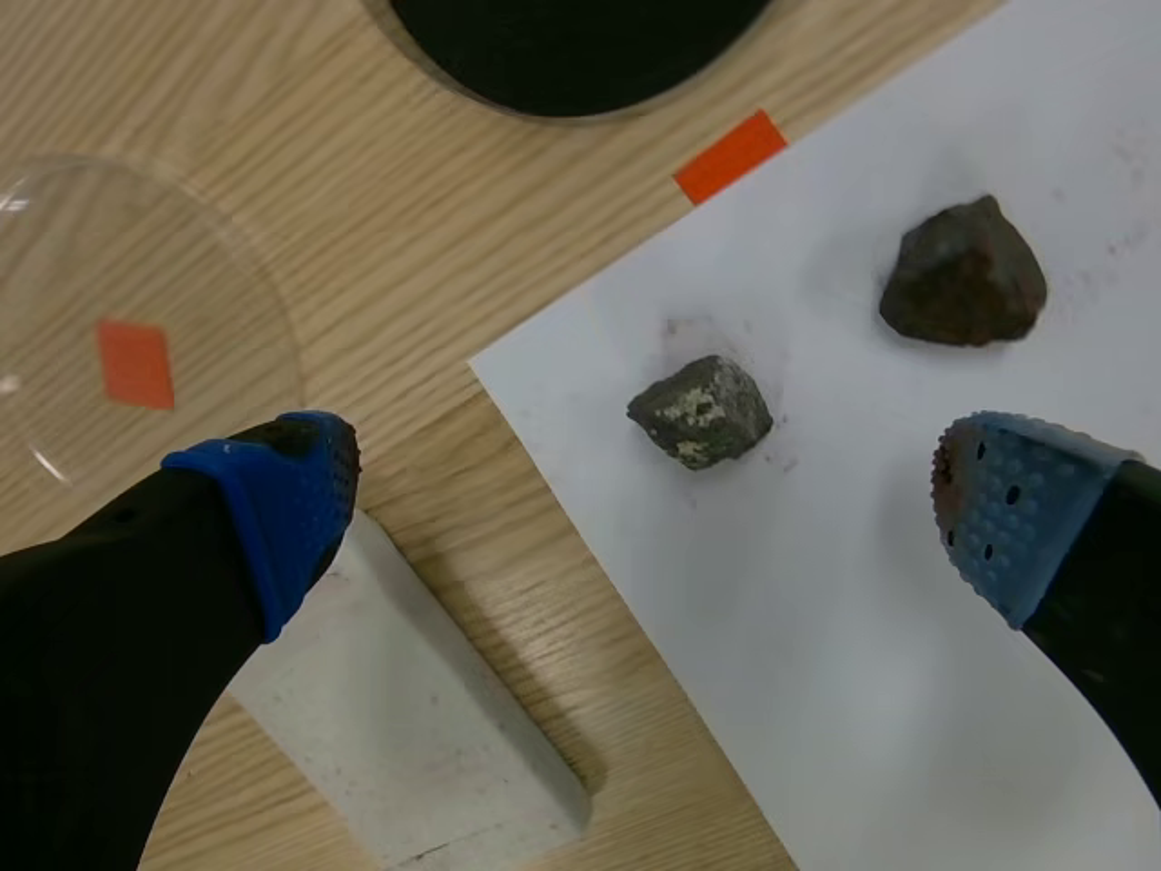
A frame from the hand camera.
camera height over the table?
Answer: Roughly 15 centimetres.
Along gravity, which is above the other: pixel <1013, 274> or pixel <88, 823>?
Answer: Pixel <88, 823>.
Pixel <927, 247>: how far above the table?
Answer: Roughly 2 centimetres.
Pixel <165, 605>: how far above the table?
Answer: Roughly 9 centimetres.
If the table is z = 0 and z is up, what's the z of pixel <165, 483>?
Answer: Roughly 8 centimetres.
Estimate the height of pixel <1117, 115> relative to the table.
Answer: Roughly 0 centimetres.
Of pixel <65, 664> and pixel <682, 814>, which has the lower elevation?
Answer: Pixel <682, 814>.
